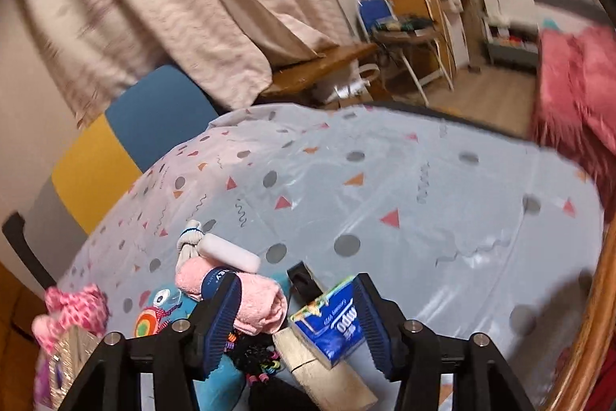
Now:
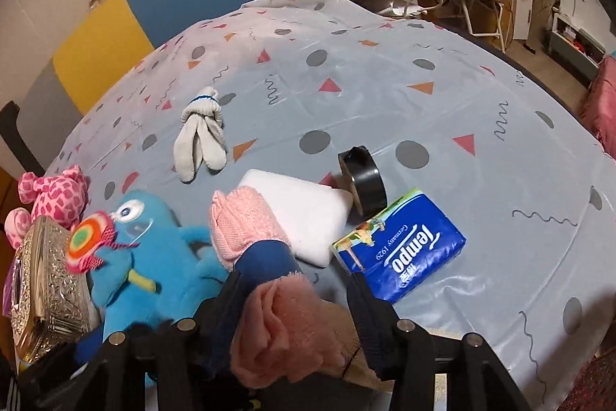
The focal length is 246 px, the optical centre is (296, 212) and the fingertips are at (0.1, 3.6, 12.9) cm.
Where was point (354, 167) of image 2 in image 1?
[297, 282]
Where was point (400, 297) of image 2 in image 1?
[346, 349]
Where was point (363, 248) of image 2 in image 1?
[314, 318]
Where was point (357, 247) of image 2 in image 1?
[309, 317]
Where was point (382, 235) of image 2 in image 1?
[327, 308]
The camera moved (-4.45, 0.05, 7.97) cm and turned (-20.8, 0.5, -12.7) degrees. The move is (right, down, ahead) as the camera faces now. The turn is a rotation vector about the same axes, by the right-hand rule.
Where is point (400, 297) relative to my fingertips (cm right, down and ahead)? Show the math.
Match in image 1: (346, 349)
Lens distortion: too large to triangulate
Depth ≈ 12.5 cm
Right of the camera ≈ 6.0 cm
Down from the camera ≈ 4.8 cm
From the fingertips = (right, down, depth) - fingertips = (6.0, 4.8, 12.5) - (0.1, 3.6, 12.9) = (5.9, 1.2, -0.4) cm
Between the fingers? no
